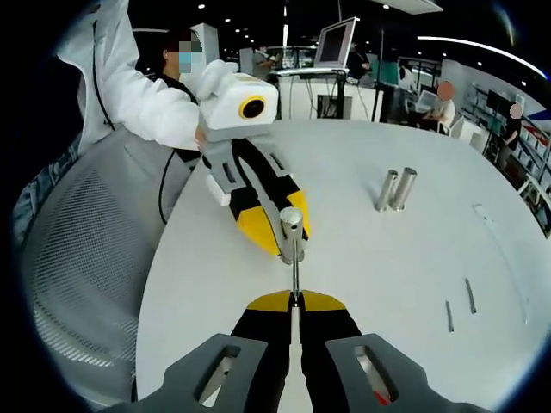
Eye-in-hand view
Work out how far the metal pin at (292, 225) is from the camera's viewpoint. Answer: 138 mm
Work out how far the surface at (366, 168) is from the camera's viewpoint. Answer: 312 mm
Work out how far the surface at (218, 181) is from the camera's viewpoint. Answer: 154 mm
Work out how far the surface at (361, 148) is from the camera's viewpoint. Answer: 373 mm
